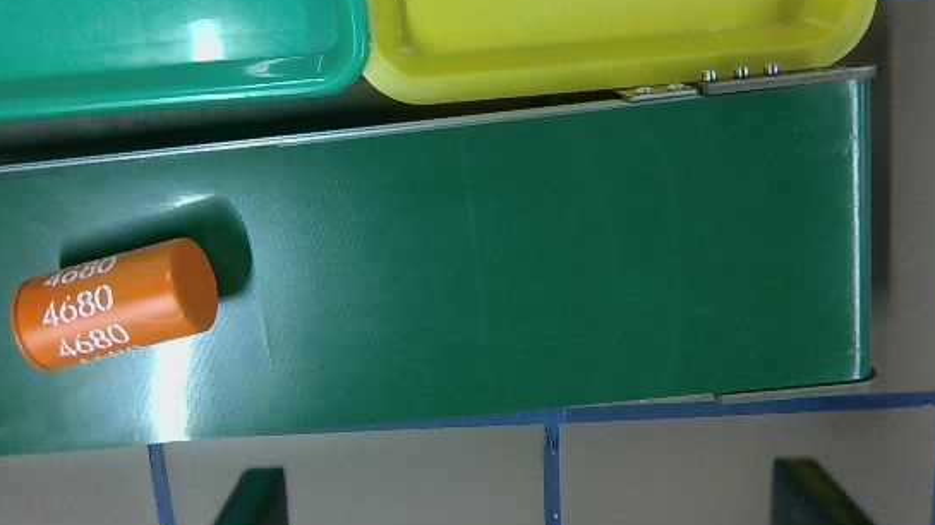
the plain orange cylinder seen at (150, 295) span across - 0.045 metres
